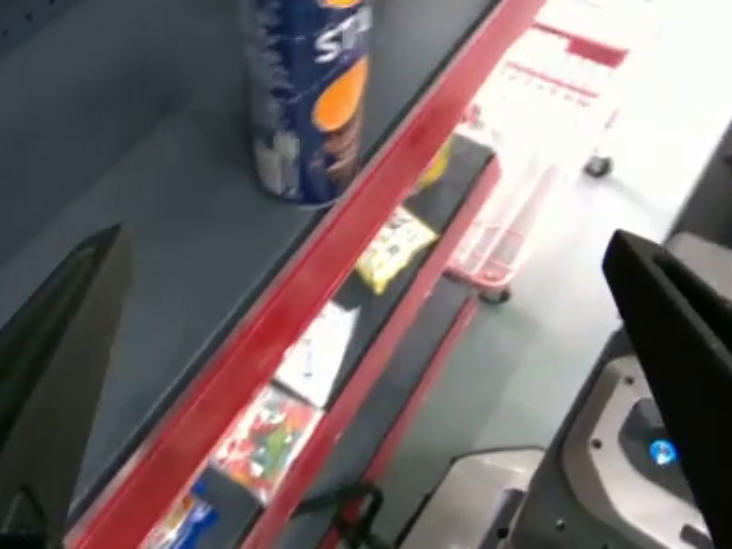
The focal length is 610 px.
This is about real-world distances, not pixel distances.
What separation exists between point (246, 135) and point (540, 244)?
125.8cm

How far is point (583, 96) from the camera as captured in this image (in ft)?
2.966

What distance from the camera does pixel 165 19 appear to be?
1.600 feet

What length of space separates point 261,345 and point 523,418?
3.551 feet

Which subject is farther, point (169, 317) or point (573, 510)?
point (573, 510)

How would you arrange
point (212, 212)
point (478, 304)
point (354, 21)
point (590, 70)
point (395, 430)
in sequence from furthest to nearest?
point (478, 304)
point (395, 430)
point (590, 70)
point (212, 212)
point (354, 21)

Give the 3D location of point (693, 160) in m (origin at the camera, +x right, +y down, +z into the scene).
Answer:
(0.919, -0.321, 1.784)

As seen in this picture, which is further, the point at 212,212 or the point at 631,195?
the point at 631,195

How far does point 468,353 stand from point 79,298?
132.9 cm

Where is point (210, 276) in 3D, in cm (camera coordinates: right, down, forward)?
(-9.3, 0.1, 36.1)

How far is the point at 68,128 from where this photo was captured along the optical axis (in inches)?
16.62

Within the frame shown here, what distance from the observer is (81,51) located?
46.4 centimetres

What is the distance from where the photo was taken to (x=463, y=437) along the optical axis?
1.289m

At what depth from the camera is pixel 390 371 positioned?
1.243 m

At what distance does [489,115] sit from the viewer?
3.346 feet

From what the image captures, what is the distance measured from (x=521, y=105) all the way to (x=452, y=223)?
22.2cm

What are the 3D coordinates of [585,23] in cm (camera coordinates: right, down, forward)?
(29.5, -34.0, 84.9)

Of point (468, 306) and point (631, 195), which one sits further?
point (631, 195)

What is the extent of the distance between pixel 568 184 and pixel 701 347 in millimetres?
1652

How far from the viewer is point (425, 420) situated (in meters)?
1.295

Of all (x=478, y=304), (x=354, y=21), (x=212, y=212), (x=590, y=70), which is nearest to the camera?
(x=354, y=21)

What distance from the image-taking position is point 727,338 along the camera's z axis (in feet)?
0.353

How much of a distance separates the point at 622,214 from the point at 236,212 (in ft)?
4.845
